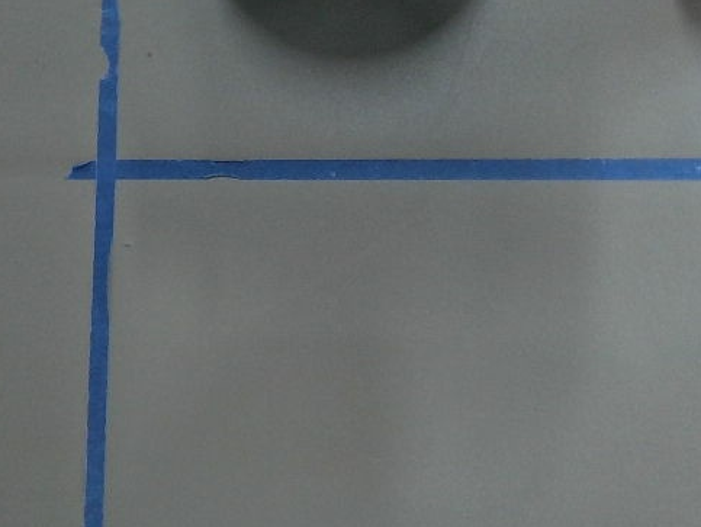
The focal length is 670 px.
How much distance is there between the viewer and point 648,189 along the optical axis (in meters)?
0.32

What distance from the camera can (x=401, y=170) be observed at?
32.5 cm

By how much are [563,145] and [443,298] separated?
0.09 metres

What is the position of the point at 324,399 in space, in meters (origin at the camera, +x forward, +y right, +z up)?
(0.321, -0.013, -0.066)

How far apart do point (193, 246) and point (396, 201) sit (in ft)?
0.33

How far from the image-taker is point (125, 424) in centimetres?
32.3

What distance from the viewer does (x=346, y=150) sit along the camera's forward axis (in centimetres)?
32.7

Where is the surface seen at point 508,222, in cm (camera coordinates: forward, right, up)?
(32.3, 7.5, 1.9)

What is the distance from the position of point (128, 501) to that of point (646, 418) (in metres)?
0.25

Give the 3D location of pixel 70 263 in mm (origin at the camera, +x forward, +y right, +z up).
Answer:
(327, -139, 0)

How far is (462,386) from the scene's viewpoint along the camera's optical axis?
1.051ft

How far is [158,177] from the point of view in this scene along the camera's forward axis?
1.076 ft

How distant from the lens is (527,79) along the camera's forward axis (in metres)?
0.33

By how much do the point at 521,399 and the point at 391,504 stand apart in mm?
79

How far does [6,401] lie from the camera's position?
325 millimetres

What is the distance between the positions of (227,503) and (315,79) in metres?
0.21

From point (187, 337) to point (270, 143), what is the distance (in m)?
0.10

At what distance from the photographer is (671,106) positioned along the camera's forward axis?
1.063 ft
